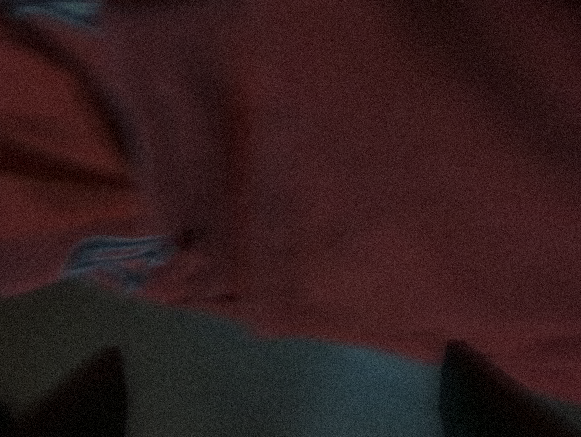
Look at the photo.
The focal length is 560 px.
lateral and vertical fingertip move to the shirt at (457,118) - 52 mm to the right, 20 mm up
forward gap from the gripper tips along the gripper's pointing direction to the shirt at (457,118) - 86 mm
